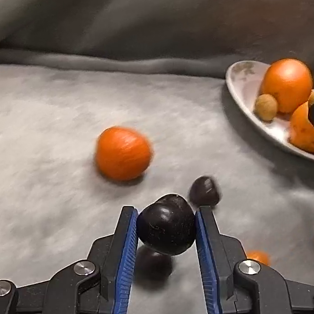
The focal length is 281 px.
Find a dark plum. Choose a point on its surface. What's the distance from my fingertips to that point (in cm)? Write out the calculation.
Where the fingertips would meet: at (166, 214), depth ≈ 13.1 cm
Dark plum: at (167, 225), depth ≈ 11.0 cm
Ahead = object depth - fingertip depth = 11.0 - 13.1 = -2.1 cm
Right of the fingertips ≈ 0.1 cm
Down from the fingertips ≈ -0.1 cm
Total distance = √(ahead² + right² + down²) = √((-2.1)² + 0.1² + (-0.1)²) = 2.1 cm
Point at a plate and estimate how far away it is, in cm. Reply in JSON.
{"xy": [241, 77], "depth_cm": 32.7}
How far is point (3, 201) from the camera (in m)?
0.16
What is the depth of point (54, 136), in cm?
20.9
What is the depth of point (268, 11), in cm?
30.8
